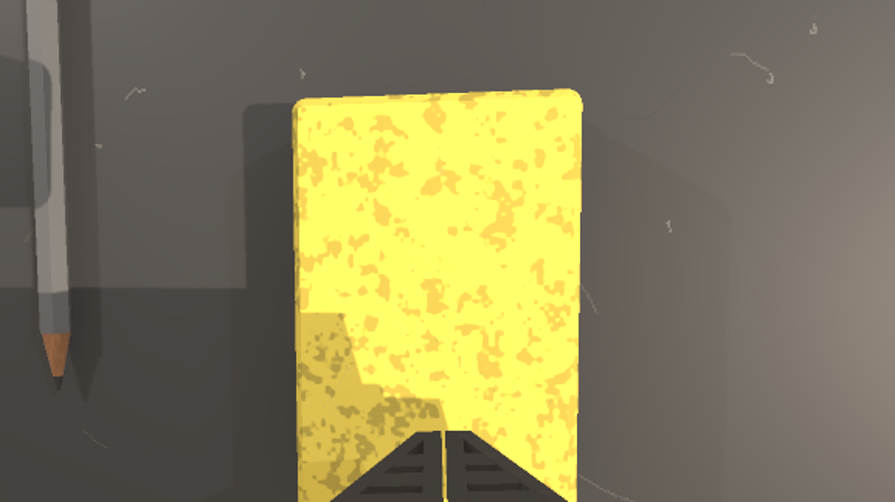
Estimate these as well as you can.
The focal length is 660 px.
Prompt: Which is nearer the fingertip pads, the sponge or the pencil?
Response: sponge

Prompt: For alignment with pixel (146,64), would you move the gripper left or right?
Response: left

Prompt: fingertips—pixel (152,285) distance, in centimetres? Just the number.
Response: 10.3

